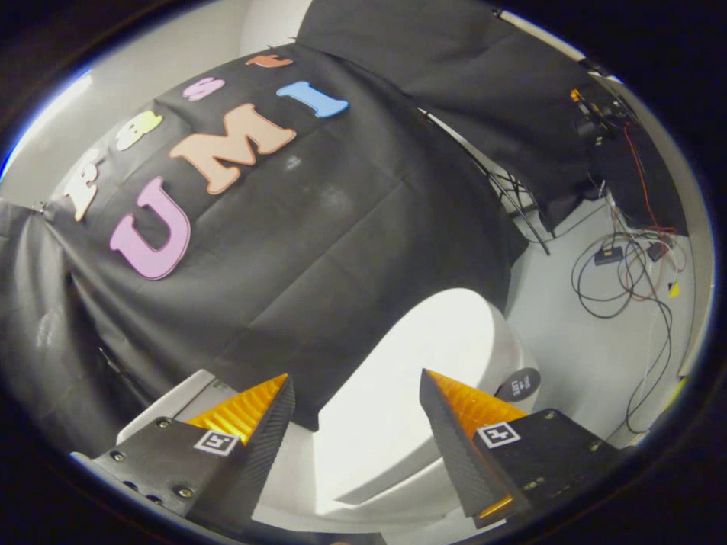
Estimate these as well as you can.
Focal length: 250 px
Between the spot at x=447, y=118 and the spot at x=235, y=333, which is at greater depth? The spot at x=447, y=118.
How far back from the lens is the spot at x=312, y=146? Approx. 72.2 centimetres.
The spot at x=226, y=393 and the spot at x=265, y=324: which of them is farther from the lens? The spot at x=265, y=324.
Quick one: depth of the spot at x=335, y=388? Approx. 70.3 centimetres.
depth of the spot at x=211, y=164 Approx. 62.1 centimetres.
